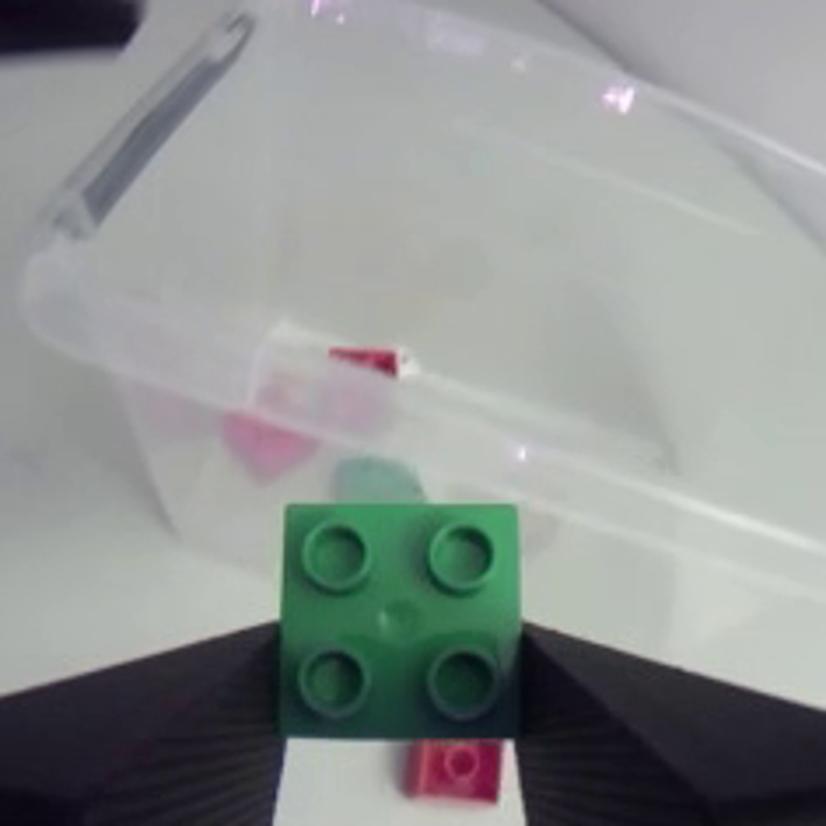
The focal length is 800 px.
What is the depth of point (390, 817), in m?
0.28
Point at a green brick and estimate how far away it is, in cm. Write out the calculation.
Pixel: (400, 610)
Endpoints: (281, 621), (519, 621)
Size in the image = 519 - 281 = 238 px
True size ≈ 3.1 cm
Depth = focal length * true size / size in the image = 800 * 3.1 / 238 = 10.4 cm
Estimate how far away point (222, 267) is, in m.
0.31
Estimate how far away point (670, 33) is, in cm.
59.8
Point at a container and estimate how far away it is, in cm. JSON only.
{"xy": [477, 232], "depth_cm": 33.7}
